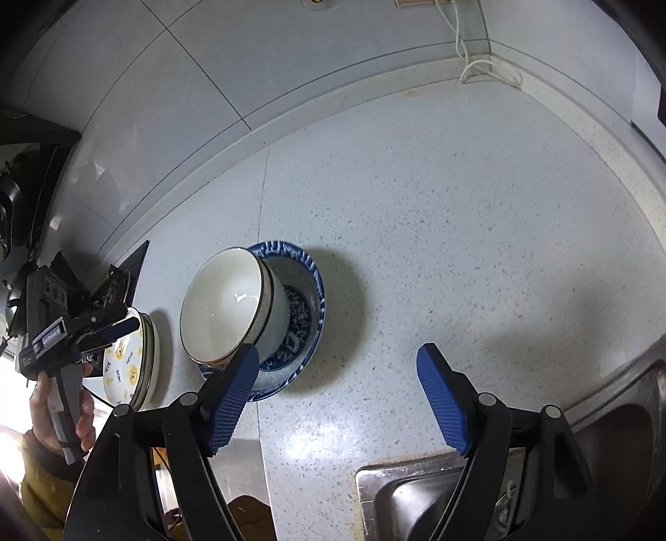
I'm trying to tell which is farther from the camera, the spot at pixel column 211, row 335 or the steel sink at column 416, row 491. spot at pixel column 211, row 335
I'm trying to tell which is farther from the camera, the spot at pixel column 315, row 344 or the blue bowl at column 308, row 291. blue bowl at column 308, row 291
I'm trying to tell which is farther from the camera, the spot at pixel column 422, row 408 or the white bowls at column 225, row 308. white bowls at column 225, row 308
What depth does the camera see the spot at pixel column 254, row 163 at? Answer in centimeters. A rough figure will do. 50
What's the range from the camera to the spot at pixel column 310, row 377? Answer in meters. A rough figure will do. 0.24
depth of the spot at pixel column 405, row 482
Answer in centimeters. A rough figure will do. 16
